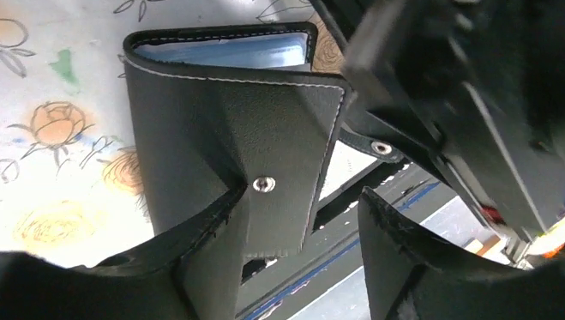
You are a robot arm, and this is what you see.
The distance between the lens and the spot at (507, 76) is 6.3 cm.
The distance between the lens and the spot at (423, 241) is 8.5 cm.
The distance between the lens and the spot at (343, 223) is 29.7 cm.
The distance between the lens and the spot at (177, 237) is 9.2 cm.
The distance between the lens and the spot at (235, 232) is 11.7 cm.
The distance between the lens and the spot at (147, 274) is 5.9 cm.
